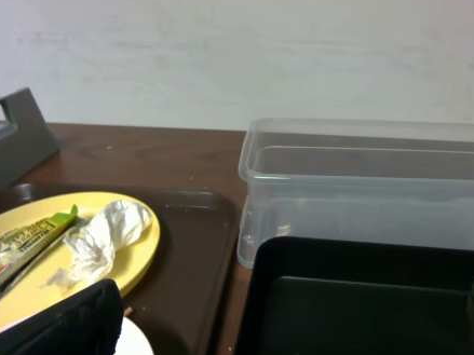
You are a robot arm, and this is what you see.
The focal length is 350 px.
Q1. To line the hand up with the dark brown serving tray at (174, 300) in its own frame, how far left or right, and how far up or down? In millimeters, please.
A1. left by 97mm / down by 144mm

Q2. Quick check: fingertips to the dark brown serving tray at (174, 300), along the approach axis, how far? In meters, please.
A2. approx. 0.154m

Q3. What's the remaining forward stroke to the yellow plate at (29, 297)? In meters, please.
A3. approx. 0.150m

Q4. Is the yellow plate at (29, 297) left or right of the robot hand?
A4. left

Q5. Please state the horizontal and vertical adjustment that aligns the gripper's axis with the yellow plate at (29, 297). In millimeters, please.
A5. left by 216mm / down by 138mm

